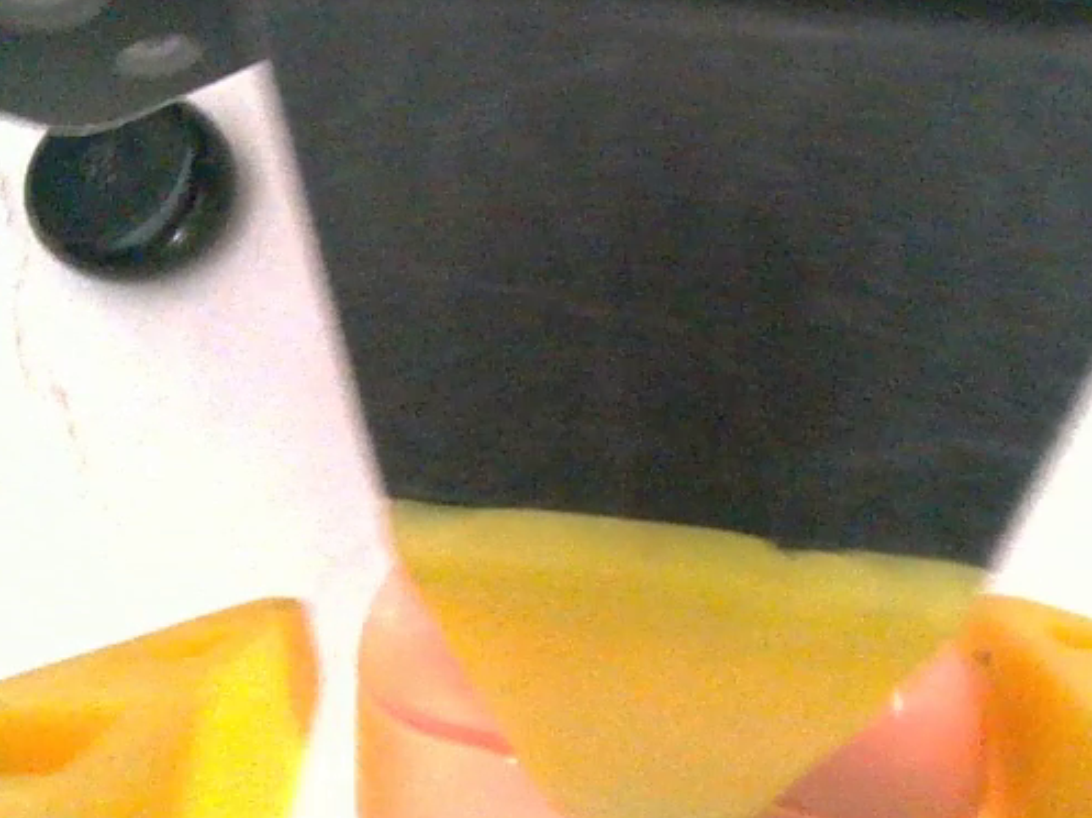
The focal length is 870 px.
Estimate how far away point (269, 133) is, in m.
0.228
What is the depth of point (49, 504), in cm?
20.1
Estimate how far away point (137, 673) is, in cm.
7.5
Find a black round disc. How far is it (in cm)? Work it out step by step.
Position in the image: (128, 194)
Opposite edges: (31, 223), (232, 173)
Span in the image = √((232 − 31)² + (223 − 173)²) = 207 px
Actual span ≈ 4.7 cm
Depth = focal length × actual span ÷ span in the image = 870 × 4.7 ÷ 207 = 19.8 cm
